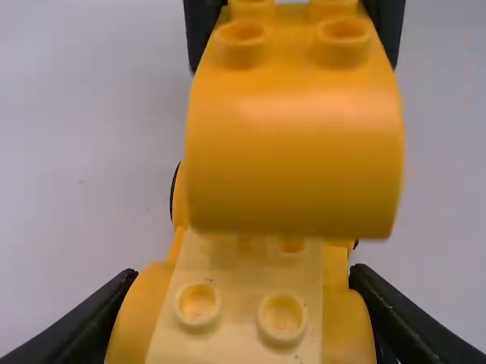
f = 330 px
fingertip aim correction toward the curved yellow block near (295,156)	8 mm to the right, then 52 mm up
